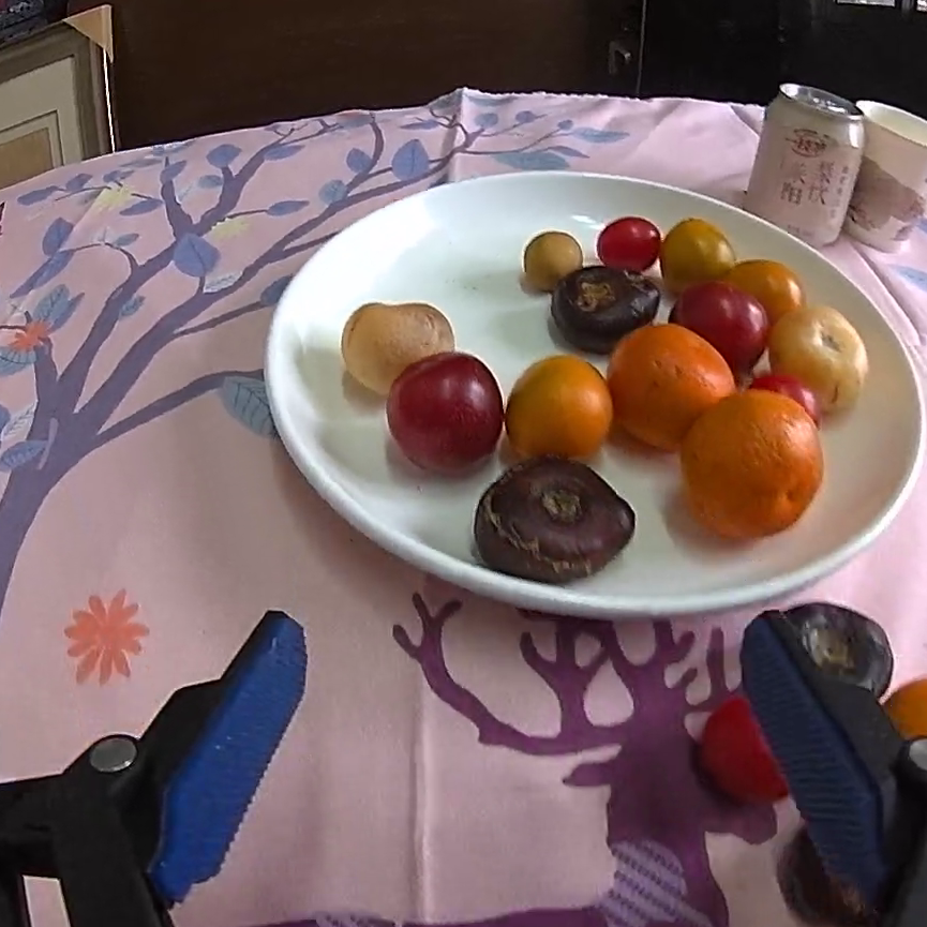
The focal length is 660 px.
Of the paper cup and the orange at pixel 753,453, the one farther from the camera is the paper cup.
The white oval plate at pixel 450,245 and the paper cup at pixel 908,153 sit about 27.6 centimeters from each other.
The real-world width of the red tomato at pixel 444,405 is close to 3.6 centimeters.
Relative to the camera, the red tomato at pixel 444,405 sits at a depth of 20.0 centimeters.
